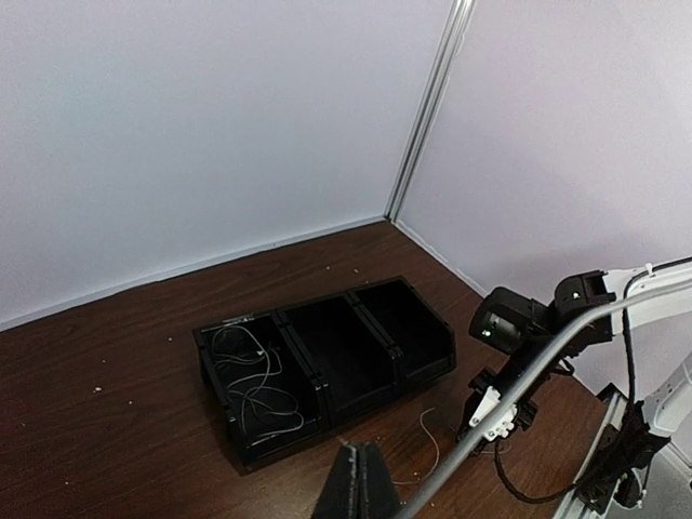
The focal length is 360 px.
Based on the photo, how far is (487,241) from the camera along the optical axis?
80.2 centimetres

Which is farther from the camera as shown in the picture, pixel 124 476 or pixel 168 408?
pixel 168 408

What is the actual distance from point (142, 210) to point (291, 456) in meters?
0.438

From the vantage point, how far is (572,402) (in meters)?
0.588

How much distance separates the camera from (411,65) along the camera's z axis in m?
0.704

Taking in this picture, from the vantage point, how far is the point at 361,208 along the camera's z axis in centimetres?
90.7

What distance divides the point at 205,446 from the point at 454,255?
0.703m

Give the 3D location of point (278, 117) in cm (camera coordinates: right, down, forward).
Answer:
(-13.4, -26.7, 59.0)

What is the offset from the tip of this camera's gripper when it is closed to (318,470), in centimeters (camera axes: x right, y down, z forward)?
(-4.7, 19.9, 31.6)

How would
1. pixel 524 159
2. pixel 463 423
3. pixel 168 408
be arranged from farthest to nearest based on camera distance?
1. pixel 524 159
2. pixel 463 423
3. pixel 168 408

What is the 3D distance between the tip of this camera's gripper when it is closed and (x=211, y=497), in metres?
0.370

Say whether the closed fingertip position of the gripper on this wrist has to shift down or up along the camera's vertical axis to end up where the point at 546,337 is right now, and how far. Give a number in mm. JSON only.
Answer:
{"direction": "down", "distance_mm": 25}

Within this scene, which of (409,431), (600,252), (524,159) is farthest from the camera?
(524,159)

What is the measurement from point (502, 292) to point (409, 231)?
545mm

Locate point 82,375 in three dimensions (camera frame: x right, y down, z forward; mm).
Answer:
(-387, 150, 403)

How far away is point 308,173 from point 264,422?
1.595ft

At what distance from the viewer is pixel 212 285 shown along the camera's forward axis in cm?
61.2

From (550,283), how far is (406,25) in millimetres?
623

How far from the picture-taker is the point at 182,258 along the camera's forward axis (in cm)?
63.2

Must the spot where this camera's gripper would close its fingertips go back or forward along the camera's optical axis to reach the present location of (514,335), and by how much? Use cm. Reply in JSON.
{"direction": "forward", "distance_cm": 30.2}

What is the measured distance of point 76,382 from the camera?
392mm

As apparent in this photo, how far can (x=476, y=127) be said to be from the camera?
2.441 ft

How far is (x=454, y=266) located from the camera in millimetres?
890

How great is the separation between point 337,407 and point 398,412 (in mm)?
112

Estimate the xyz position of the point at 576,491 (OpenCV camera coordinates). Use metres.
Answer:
(0.353, 0.352, 0.432)

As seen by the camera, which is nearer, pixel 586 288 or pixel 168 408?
pixel 586 288
